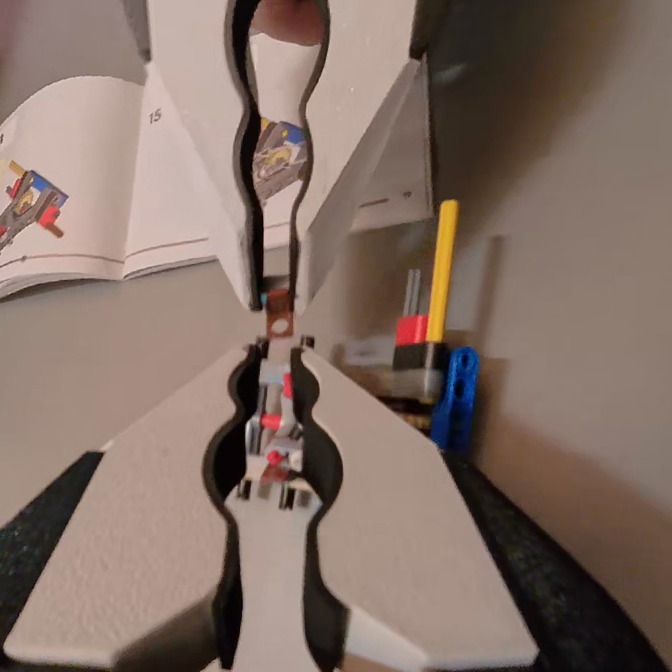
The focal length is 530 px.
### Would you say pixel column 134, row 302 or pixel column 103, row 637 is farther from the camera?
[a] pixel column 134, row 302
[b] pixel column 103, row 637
a

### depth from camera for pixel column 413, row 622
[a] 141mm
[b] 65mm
b

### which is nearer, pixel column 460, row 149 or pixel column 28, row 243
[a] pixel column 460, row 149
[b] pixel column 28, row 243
a

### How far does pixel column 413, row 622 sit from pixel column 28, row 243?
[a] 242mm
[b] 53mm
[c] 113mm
a

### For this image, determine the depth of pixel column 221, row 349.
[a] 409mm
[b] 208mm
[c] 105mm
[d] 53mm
b

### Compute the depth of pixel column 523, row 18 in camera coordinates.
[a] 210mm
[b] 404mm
a

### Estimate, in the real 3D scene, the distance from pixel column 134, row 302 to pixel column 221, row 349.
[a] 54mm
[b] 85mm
a

